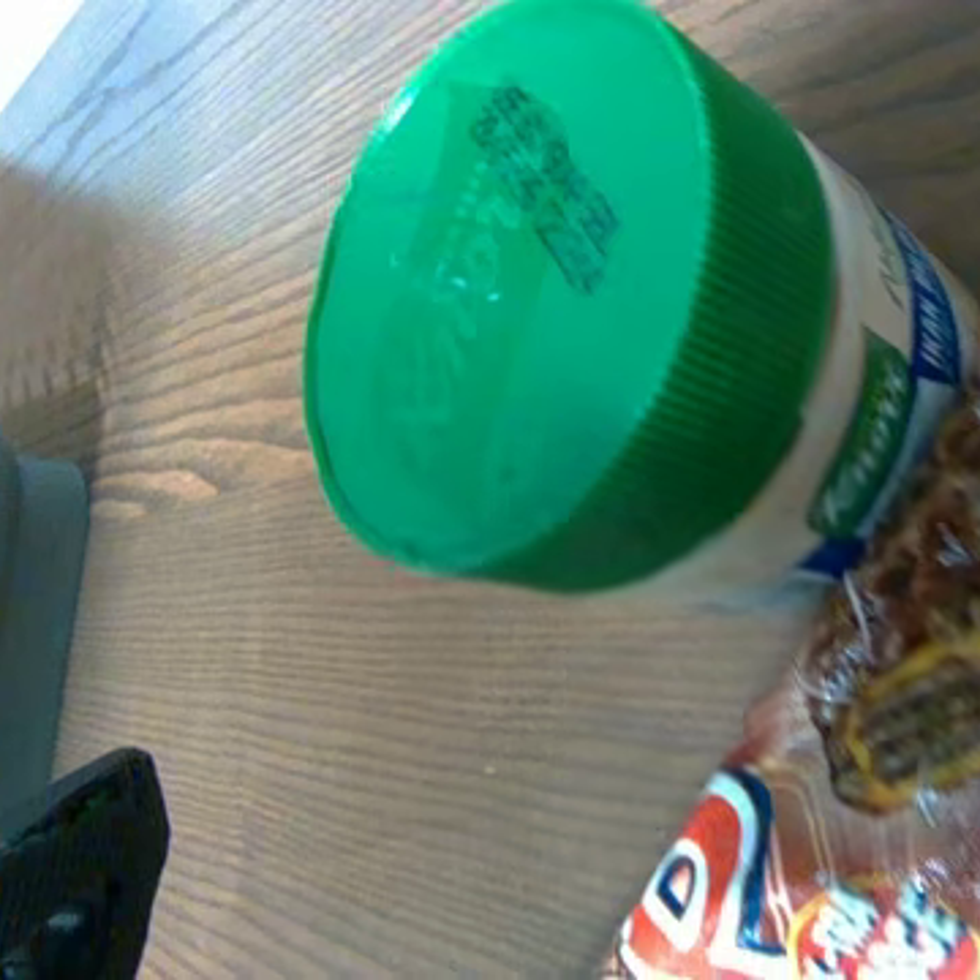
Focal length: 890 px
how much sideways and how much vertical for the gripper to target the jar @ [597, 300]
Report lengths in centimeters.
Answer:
0.3 cm to the right, 5.1 cm up
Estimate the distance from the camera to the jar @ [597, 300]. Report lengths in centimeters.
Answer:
roughly 8.6 cm
